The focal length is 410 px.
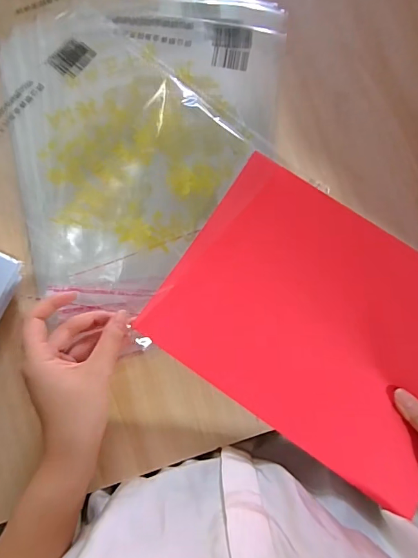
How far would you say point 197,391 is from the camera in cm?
41.4

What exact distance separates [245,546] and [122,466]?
173 millimetres

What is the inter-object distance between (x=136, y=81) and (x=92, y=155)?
0.314 feet

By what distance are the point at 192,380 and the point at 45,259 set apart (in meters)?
0.19

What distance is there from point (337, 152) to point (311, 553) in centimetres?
36.1

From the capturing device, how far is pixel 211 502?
13.43 inches

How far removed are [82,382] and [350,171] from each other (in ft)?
1.11

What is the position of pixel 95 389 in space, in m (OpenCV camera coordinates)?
(-0.088, 0.086, 0.329)

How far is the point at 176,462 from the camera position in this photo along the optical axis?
415mm

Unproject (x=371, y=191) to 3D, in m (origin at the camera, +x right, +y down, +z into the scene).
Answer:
(0.176, -0.096, 0.431)

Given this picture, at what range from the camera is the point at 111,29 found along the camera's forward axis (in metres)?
0.43

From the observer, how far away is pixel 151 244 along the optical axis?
0.42 metres

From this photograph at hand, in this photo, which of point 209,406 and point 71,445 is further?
point 209,406

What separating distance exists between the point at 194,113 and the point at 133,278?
0.616 feet

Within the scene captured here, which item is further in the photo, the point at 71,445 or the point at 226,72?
the point at 226,72

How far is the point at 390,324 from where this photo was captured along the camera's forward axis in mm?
384

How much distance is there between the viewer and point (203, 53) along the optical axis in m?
0.43

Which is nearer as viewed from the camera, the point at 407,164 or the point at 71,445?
the point at 71,445

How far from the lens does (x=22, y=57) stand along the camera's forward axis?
0.43 m

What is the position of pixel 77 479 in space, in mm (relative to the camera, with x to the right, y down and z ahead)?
(-98, 149, 318)

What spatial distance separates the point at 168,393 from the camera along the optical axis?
0.41 metres
